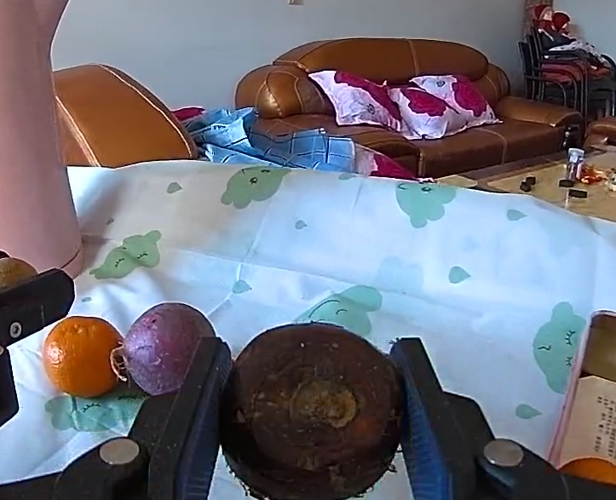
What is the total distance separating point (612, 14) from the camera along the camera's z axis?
3446 millimetres

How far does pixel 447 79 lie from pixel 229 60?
1.30 metres

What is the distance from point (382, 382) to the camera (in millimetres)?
103

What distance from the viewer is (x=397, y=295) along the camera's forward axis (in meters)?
0.34

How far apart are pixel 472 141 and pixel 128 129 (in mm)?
1859

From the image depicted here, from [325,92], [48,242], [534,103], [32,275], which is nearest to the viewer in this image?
[32,275]

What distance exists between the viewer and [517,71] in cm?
401.5

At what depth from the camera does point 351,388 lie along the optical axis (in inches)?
3.97

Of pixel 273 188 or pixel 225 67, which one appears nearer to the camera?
pixel 273 188

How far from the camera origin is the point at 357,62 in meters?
2.80

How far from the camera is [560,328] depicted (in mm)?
302

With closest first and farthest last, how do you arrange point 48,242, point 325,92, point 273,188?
point 48,242
point 273,188
point 325,92

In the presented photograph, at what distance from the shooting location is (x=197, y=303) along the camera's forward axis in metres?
0.35

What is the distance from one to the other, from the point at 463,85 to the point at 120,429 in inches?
123.01

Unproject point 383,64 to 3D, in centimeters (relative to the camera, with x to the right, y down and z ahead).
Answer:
(44.4, -107.7, 289.5)

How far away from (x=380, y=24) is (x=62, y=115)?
8.098 feet

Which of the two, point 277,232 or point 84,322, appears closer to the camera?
point 84,322

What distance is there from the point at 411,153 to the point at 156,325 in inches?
84.02

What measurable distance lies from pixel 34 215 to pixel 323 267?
209 mm

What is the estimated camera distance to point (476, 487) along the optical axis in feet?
0.24

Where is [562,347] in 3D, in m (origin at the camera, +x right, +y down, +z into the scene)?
(0.157, 0.062, 0.294)

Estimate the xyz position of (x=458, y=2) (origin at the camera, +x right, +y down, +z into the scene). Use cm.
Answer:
(112.9, -182.8, 346.8)

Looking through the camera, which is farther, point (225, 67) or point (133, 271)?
point (225, 67)
